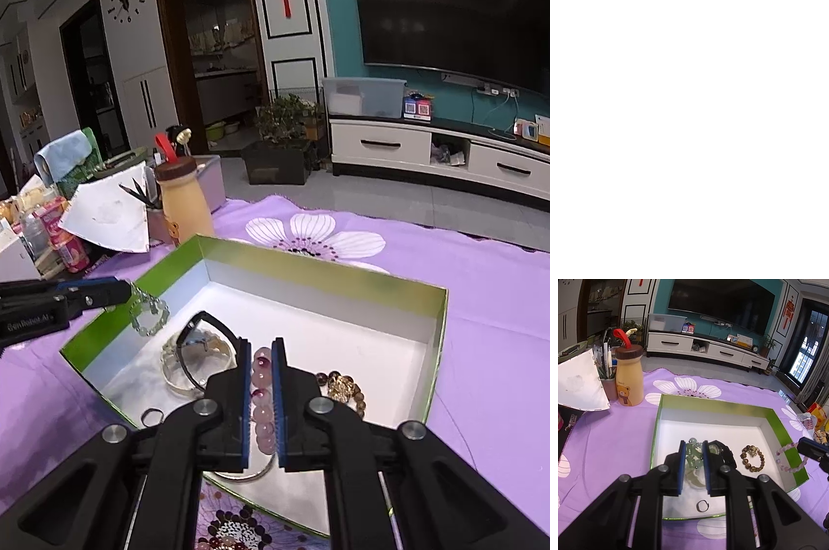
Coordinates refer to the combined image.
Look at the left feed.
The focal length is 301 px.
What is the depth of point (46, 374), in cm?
28.2
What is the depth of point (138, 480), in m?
0.06
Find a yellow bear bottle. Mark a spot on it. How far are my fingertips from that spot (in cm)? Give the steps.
Where the fingertips would meet: pixel (265, 354), depth ≈ 12.9 cm
Yellow bear bottle: pixel (182, 204), depth ≈ 40.5 cm
Forward = object depth − fingertip depth = 40.5 − 12.9 = 27.6 cm
Right of the fingertips ≈ -11.4 cm
Down from the fingertips ≈ -13.2 cm
Distance = √(forward² + right² + down²) = √(27.6² + (-11.4)² + (-13.2)²) = 32.6 cm
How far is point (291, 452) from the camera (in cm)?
6.4
